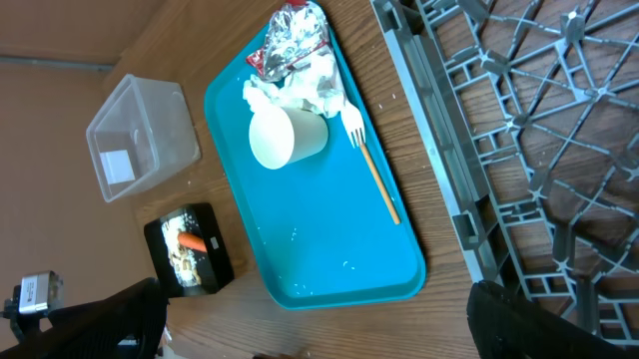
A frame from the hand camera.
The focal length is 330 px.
**Question:** Straight-line distance, the surface at (411, 33) to the surface at (478, 264) (m)?
**Answer:** around 0.205 m

**Question:** Work out how far the surface at (57, 298) is from the camera's viewpoint. Give it in m.
**Answer:** around 0.350 m

**Question:** how far away is the surface at (399, 247) from the camera in this shot
Give it in m.
**Answer:** around 0.402 m

**Question:** Would you say the surface at (434, 215) is behind the surface at (364, 287), depth-wise, from the camera's view?
**Answer:** no

**Question:** Do you think the surface at (478, 264) or the surface at (455, 304) is closer to the camera?
**Answer:** the surface at (478, 264)

**Question:** What is the true 3D distance from the surface at (57, 298) to the surface at (399, 247) (m)?
**Answer:** around 0.393 m

